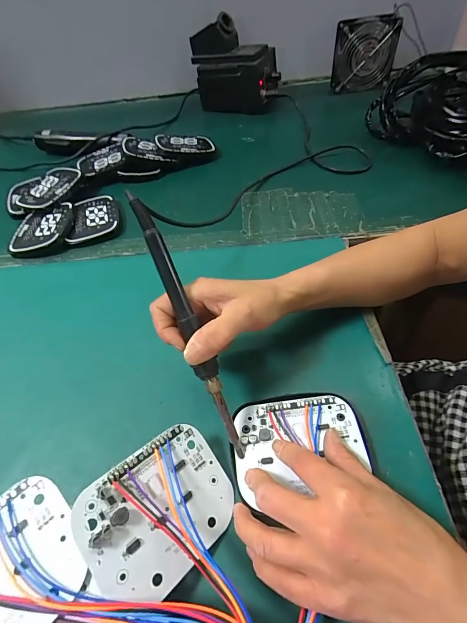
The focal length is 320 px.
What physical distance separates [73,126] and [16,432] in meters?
0.784

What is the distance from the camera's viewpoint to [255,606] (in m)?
0.214

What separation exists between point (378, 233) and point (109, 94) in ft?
2.733

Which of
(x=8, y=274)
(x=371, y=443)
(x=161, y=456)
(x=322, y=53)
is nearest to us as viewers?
(x=161, y=456)

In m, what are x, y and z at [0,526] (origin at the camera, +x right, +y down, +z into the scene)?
(-0.150, 0.138, 0.209)

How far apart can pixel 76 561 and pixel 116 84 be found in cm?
98.5

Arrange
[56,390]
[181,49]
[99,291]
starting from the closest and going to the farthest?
[56,390] < [99,291] < [181,49]

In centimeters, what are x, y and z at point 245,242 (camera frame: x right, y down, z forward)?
(1.6, -9.5, 44.2)

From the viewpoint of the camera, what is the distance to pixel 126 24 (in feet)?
2.054

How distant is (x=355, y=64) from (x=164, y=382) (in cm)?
76.8

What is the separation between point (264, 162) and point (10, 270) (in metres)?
0.461

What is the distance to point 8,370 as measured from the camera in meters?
0.342

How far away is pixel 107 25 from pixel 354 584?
89.0 centimetres

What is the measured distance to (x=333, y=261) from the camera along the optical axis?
0.317 metres

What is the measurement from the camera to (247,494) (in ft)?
0.801

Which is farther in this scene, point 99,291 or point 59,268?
point 59,268

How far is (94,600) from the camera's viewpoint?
18.6 centimetres

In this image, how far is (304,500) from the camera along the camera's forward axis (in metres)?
0.200

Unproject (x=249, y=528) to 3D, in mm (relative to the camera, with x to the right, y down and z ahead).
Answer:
(11, 142, 212)

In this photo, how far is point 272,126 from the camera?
67.0cm

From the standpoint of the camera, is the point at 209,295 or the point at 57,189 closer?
the point at 209,295

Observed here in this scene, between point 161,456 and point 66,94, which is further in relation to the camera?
point 66,94

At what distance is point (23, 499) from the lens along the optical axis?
0.715 feet
